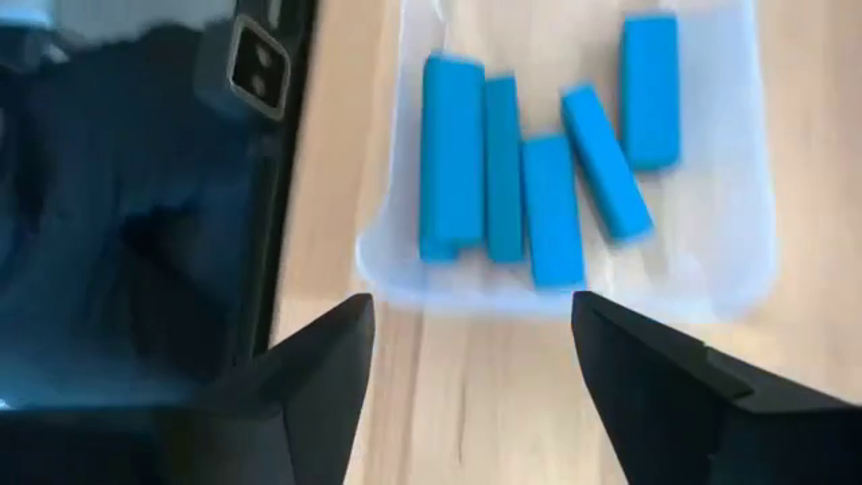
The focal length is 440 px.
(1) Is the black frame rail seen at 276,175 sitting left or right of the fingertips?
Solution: Left
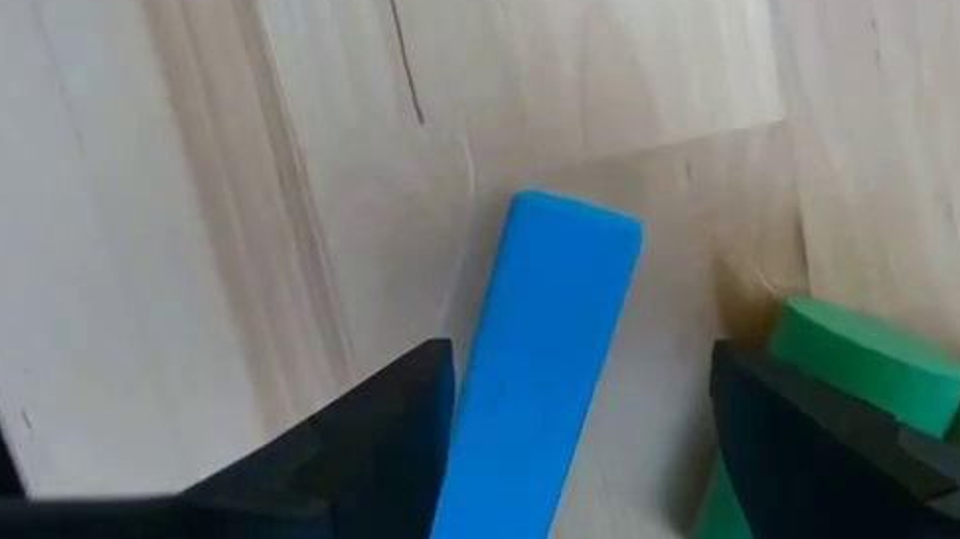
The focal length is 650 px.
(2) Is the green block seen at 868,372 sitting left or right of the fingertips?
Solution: Right
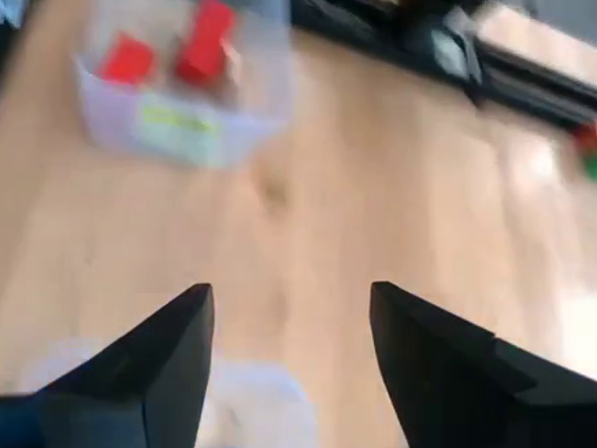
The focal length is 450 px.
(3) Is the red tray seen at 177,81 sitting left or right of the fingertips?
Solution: Left
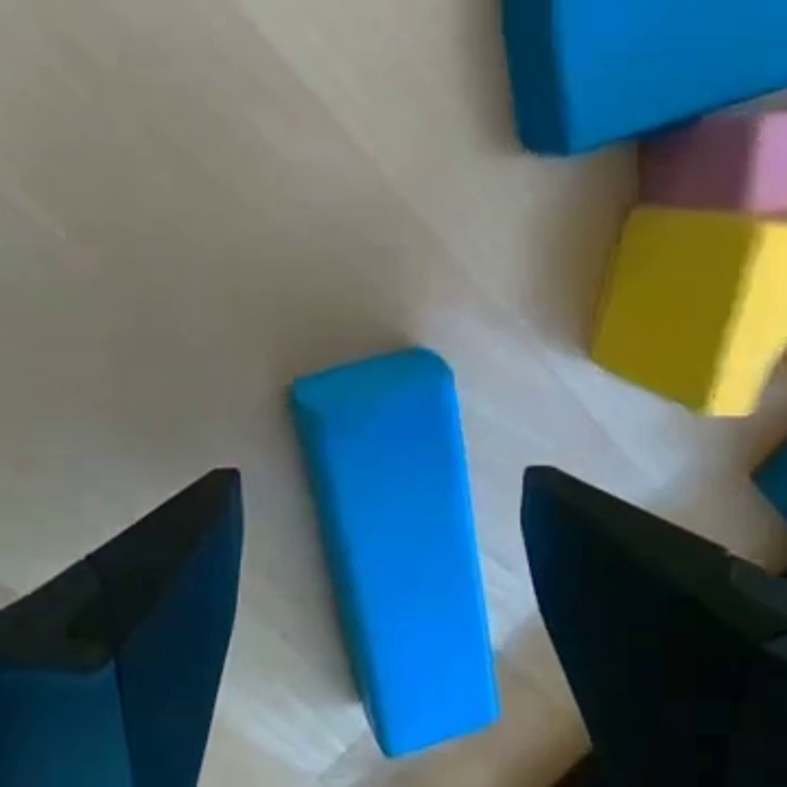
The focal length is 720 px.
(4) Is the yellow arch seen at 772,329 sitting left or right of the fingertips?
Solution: Right
